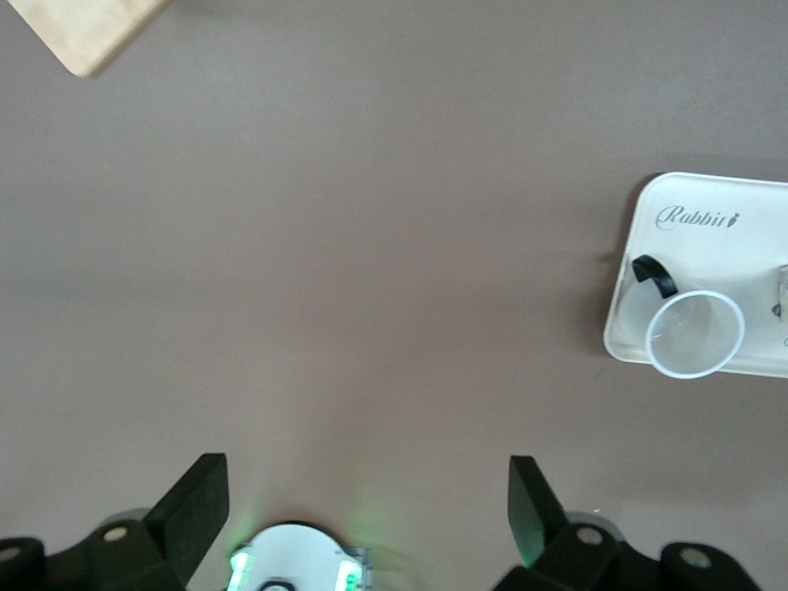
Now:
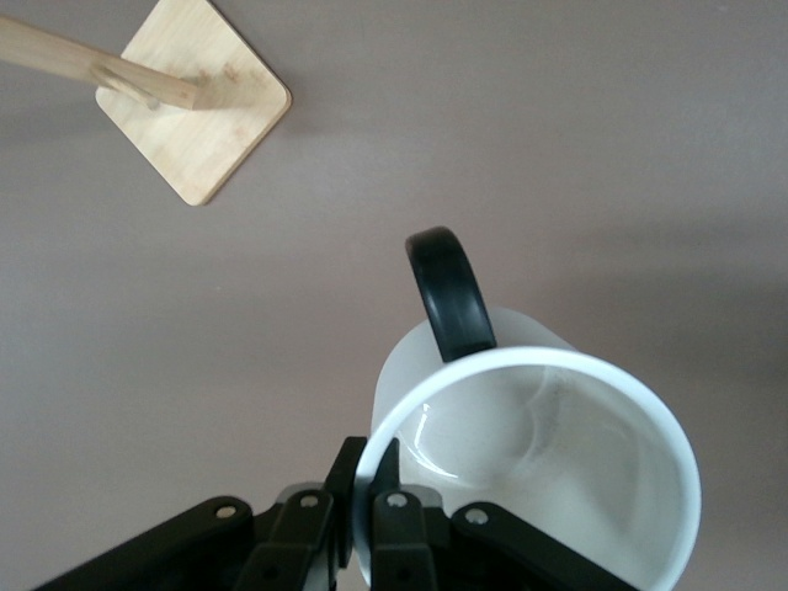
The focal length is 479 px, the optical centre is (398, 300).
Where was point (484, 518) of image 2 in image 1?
on the gripper
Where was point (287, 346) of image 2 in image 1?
[178, 230]
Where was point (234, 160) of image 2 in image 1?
[123, 32]
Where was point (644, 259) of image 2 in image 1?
[501, 167]
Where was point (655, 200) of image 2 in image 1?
[513, 115]
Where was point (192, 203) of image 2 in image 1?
[77, 74]
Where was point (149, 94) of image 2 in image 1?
out of view
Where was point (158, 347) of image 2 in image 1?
[40, 225]
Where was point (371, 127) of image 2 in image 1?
[265, 16]
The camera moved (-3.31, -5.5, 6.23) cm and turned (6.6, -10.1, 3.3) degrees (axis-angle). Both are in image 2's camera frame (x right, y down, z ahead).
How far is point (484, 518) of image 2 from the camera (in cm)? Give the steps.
In image 1: it moves with the camera, so can't triangulate
Estimated depth: about 10.8 cm
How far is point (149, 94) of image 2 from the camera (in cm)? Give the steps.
In image 1: out of view, so can't triangulate
Estimated depth: about 40.3 cm
